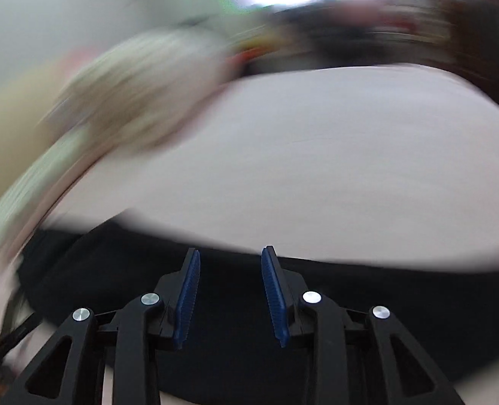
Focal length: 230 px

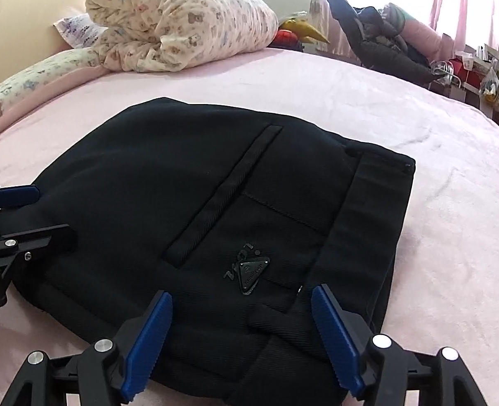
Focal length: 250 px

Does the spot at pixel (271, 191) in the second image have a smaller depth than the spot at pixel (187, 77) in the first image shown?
yes
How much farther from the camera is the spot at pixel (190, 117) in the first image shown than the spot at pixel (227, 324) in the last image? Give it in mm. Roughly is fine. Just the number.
669
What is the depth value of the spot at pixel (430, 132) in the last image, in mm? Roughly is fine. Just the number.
418
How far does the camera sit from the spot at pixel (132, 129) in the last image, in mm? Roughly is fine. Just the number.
214
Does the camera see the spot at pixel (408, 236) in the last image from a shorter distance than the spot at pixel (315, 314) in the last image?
no
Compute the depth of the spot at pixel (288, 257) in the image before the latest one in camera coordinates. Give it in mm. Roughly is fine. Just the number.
261
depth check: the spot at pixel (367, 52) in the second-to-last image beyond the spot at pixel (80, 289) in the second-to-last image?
yes
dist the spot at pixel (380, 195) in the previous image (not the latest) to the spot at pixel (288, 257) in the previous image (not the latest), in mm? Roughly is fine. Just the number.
156
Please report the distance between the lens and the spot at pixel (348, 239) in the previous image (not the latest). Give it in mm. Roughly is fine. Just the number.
257
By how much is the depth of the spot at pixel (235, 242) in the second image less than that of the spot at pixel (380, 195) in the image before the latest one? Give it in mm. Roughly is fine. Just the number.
152
